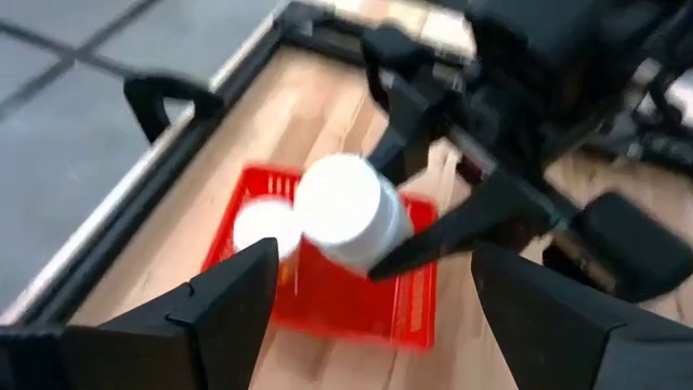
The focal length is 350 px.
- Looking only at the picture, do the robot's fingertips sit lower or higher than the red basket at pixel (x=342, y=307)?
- Higher
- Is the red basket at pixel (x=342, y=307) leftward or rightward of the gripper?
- Left
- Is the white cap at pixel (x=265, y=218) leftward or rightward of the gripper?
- Left
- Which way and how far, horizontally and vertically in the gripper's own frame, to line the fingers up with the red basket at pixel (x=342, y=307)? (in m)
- 0.015 metres left, 0.118 metres down
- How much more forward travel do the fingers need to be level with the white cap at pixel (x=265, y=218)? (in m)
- 0.118 metres
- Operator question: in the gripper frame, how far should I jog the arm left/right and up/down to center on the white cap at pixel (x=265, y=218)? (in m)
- 0.066 metres left, 0.037 metres down
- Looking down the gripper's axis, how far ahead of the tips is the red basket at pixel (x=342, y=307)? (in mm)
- 132 millimetres
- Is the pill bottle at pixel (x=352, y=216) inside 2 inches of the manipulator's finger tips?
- Yes
